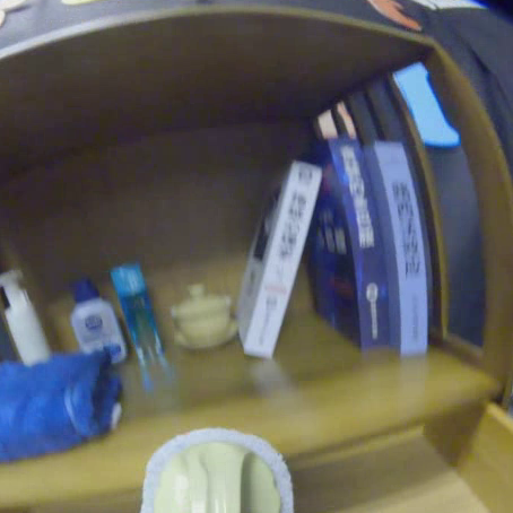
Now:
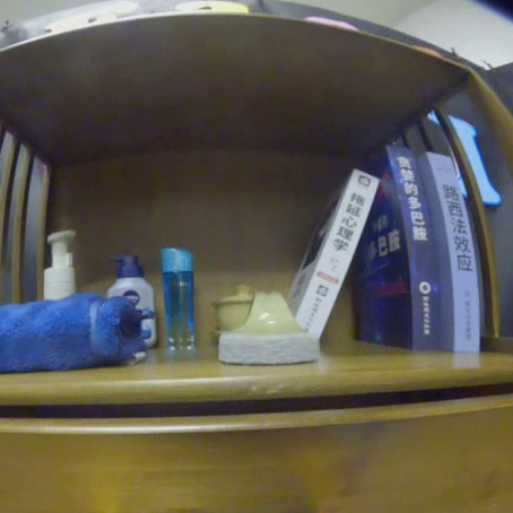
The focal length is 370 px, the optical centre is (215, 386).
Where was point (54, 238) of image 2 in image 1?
[4, 281]
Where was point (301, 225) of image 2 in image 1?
[247, 202]
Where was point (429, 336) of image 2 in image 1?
[378, 340]
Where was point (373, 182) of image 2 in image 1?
[315, 175]
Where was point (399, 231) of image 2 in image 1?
[345, 232]
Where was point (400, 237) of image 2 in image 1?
[346, 240]
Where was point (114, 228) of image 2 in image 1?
[58, 245]
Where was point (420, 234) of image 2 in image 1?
[366, 237]
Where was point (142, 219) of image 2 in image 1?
[83, 230]
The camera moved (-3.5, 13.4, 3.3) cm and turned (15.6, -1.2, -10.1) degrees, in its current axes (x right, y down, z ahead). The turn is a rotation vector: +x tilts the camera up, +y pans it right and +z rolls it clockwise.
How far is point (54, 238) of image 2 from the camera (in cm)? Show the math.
In image 1: (4, 281)
Lens distortion: too large to triangulate
Depth by eye ≈ 41.2 cm
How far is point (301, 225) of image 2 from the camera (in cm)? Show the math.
In image 1: (247, 202)
Lens distortion: too large to triangulate
Depth by eye ≈ 50.6 cm
